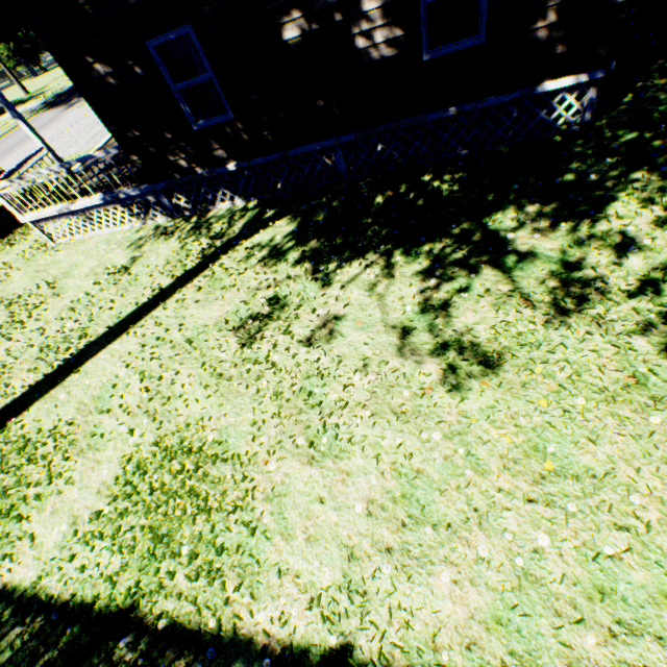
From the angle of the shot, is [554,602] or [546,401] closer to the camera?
[554,602]

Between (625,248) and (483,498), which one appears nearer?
(483,498)

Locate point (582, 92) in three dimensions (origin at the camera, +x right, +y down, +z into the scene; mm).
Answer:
(4684, -4547, 6285)

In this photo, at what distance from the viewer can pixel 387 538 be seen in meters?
3.52

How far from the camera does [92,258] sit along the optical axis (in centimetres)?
961

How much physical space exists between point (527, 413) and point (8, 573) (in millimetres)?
7033

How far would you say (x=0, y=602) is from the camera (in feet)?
14.1

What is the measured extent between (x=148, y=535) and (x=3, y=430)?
14.1 feet

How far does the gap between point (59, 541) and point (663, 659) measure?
260 inches

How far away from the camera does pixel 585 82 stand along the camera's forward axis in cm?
616

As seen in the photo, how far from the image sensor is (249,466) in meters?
4.44

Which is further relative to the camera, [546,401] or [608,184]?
[608,184]

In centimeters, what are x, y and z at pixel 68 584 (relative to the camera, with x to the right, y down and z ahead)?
(-333, 314, 418)

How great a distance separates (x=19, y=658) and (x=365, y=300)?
245 inches

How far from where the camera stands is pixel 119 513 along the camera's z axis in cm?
451

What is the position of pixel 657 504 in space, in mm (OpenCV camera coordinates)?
(2992, 1585, 3084)

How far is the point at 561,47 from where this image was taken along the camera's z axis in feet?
18.8

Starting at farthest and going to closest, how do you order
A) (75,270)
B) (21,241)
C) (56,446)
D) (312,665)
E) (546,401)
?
(21,241) → (75,270) → (56,446) → (546,401) → (312,665)

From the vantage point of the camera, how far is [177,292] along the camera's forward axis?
7.26 metres

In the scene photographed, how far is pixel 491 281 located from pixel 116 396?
6.64 meters

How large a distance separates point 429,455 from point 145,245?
9077 millimetres

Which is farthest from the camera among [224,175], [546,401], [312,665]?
[224,175]

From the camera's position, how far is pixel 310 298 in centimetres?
605
